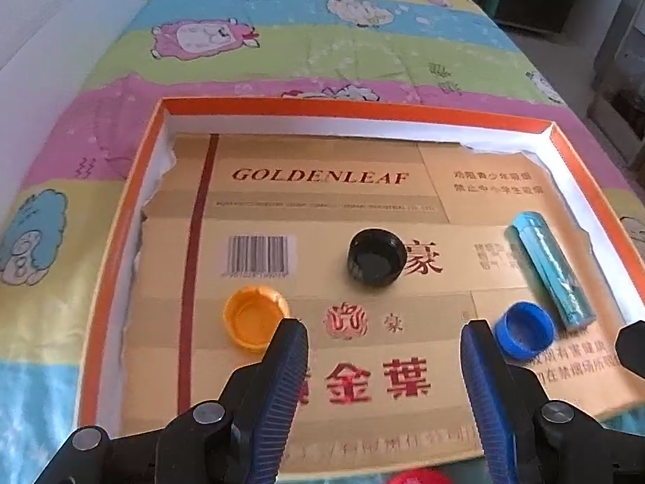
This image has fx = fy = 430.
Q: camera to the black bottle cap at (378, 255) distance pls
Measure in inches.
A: Approx. 8.8 in
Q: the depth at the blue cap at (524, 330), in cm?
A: Approx. 21.7 cm
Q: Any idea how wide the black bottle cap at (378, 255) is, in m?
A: Approx. 0.030 m
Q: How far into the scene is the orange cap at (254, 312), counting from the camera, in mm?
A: Approx. 190 mm
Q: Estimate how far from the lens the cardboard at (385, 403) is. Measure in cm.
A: Approx. 18.4 cm
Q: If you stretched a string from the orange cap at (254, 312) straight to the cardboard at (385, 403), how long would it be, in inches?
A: Approx. 2.9 in
